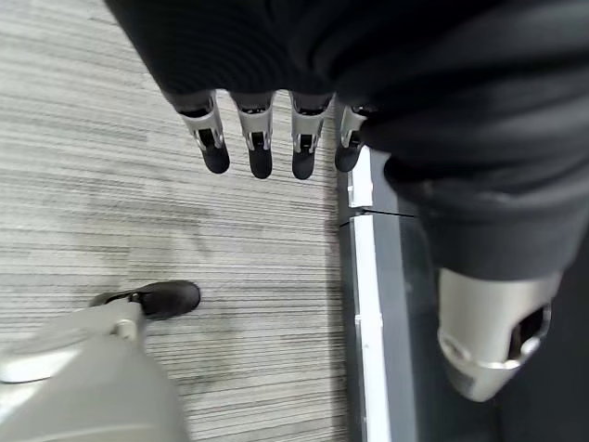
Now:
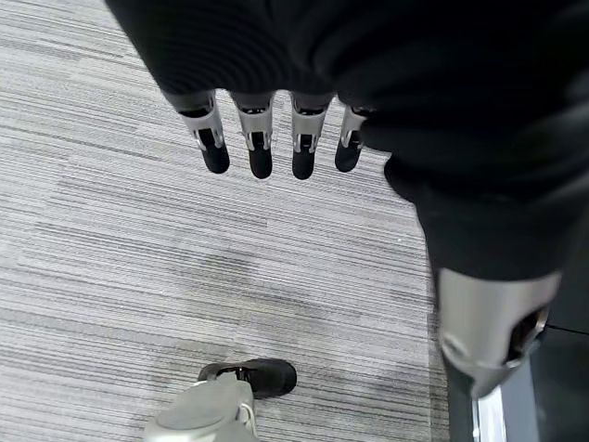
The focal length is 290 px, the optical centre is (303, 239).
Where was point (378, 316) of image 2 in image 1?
[279, 227]
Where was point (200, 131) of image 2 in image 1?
on the gripper
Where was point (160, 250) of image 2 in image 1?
[8, 178]
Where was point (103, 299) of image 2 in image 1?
out of view
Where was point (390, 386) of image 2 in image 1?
[292, 287]
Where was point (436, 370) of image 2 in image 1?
[331, 267]
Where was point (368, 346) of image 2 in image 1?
[271, 256]
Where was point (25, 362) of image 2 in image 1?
out of view
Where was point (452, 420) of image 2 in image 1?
[344, 306]
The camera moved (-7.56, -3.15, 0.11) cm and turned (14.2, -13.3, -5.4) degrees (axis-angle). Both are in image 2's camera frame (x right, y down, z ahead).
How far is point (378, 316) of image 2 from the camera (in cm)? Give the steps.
In image 1: (279, 227)
Lens distortion: small
With the camera's turn undone = (279, 227) rotated by (-14.2, 13.3, 5.4) degrees = (345, 301)
Shift in x = 345 - 378 = -33 px
Pixels from centre = 345 - 303 = 42 px
Depth = (focal length · move right - pixels from centre · move ahead) / shift = (290 · (-7.56) - 42 · 0.11) / (-33) = (-2192.4 - 4.62) / (-33) = -2197.02 / (-33) = 66.6 cm
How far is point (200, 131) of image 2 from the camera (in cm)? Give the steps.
In image 1: it moves with the camera, so can't triangulate
Depth ≈ 15.0 cm
